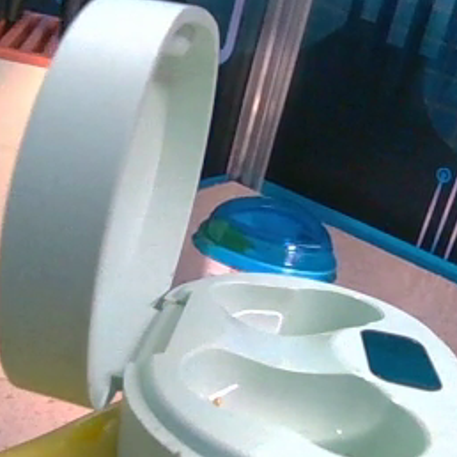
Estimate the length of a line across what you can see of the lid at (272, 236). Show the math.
Real size ≈ 9.0 cm
Opposite edges: (200, 227), (332, 244)
Size in pixels = √((332 − 200)² + (244 − 227)²) = 133 px
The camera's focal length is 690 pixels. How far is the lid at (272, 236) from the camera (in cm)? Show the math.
Depth = focal length × real size / size in pixels = 690 × 9.0 / 133 = 46.7 cm
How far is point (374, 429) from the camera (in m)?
0.07
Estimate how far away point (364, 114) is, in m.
0.86
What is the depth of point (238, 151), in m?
0.92
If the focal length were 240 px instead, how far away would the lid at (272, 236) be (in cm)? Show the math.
Depth = focal length × real size / size in pixels = 240 × 9.0 / 133 = 16.2 cm
